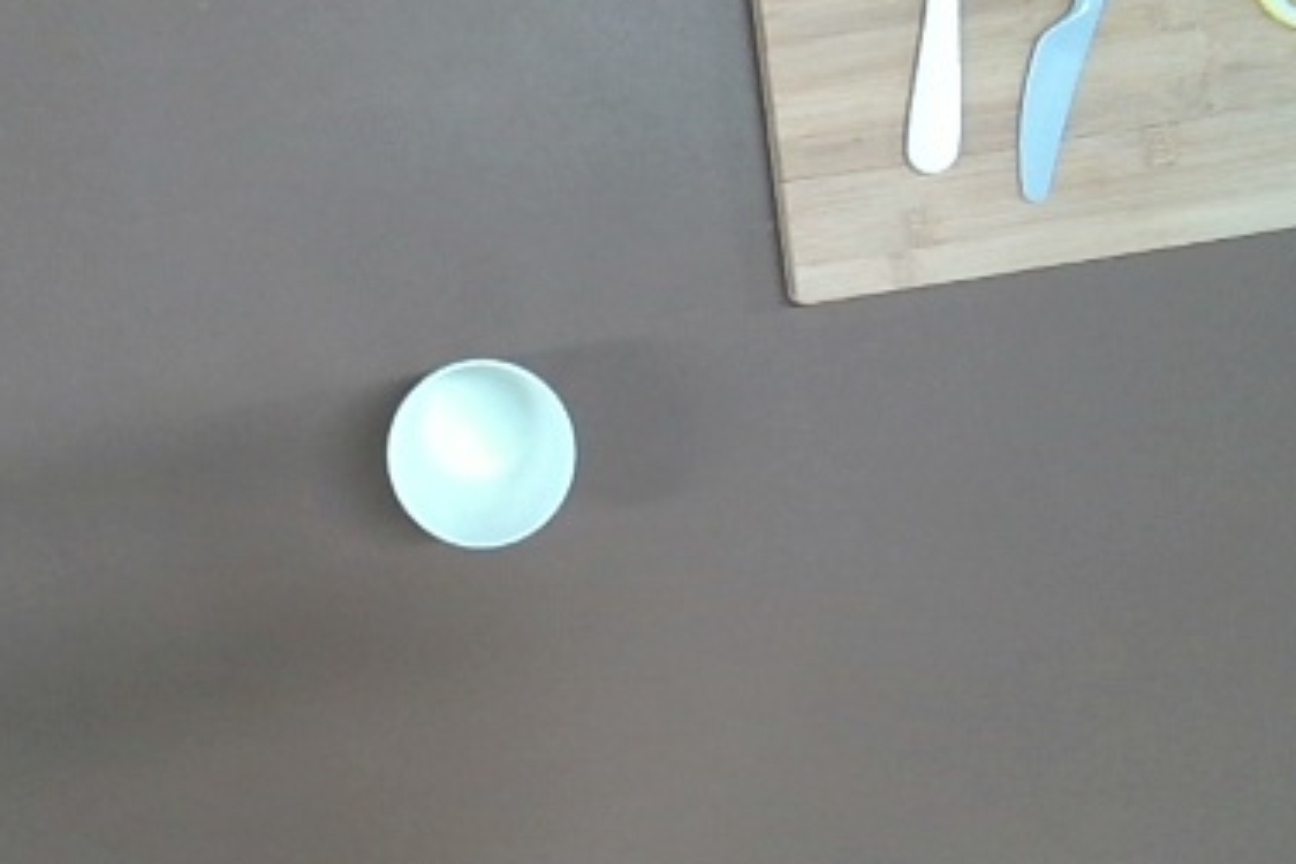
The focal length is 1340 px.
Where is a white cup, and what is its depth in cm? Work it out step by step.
Location: (482, 447)
Edge pixels: (388, 454), (575, 454)
Span in the image = 575 - 388 = 187 px
Real span ≈ 8.1 cm
Distance from the camera = focal length · real span / span in the image = 1340 · 8.1 / 187 = 58.0 cm
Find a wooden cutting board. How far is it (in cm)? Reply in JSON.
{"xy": [1218, 126], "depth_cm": 59.2}
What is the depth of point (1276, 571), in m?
0.64
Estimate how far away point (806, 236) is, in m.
0.60
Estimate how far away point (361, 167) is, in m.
0.60
